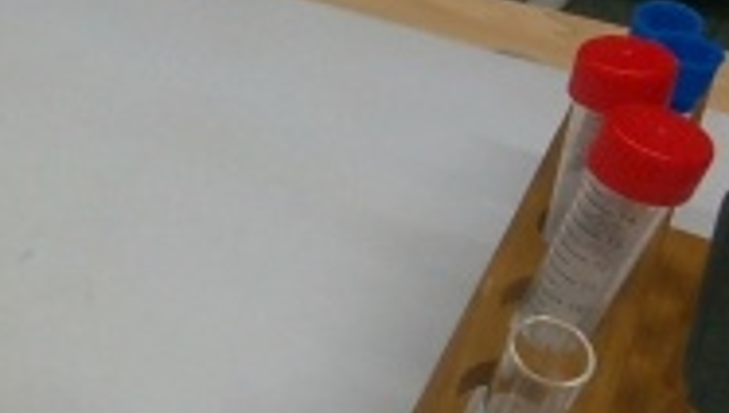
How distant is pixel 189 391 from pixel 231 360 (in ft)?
0.063

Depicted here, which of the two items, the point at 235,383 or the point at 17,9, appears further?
the point at 17,9

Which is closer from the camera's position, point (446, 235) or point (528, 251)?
point (528, 251)

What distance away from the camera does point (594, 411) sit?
18.5cm

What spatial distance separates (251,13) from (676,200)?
333 mm

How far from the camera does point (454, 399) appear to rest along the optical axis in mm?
182

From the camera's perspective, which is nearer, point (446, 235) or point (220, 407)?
point (220, 407)

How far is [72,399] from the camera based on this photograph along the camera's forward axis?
0.268 metres

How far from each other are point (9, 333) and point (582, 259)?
0.196 metres

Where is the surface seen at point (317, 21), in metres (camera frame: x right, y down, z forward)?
(-0.027, -0.101, 0.465)

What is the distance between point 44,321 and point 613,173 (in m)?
0.203

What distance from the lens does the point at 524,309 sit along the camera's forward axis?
0.204m

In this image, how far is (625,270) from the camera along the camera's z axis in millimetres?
193

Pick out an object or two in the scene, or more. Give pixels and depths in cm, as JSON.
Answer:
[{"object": "uncapped tube", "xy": [532, 395], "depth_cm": 16.3}, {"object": "red-capped tubes", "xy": [633, 165], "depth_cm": 17.2}]

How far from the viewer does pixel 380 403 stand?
0.283 meters

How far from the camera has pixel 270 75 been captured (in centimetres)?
42.2

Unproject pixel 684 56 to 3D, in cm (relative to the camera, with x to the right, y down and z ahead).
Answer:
(7.6, -3.7, 22.4)

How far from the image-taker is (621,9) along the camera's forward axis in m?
1.820
